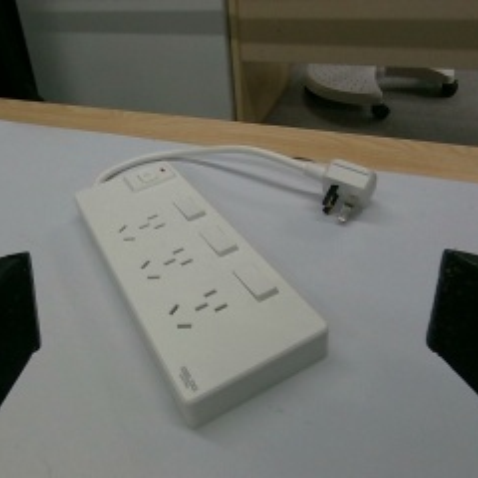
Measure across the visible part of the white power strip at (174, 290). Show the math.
Physical span ≈ 8.5 cm
Endpoints: (131, 312), (254, 251)
Apparent span = √((254 - 131)² + (312 - 251)²) = 137 px
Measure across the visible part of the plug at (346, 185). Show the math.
Physical span ≈ 4.1 cm
Endpoints: (335, 159), (356, 209)
Apparent span = √((356 - 335)² + (209 - 159)²) = 54 px
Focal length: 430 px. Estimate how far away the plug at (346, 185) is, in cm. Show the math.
Depth = focal length · physical span / apparent span = 430 · 4.1 / 54 = 32.6 cm
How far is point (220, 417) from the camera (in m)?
0.220
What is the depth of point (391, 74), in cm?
190.8
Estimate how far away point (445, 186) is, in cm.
34.0
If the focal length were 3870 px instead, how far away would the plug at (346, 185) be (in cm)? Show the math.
Depth = focal length · physical span / apparent span = 3870 · 4.1 / 54 = 293.8 cm
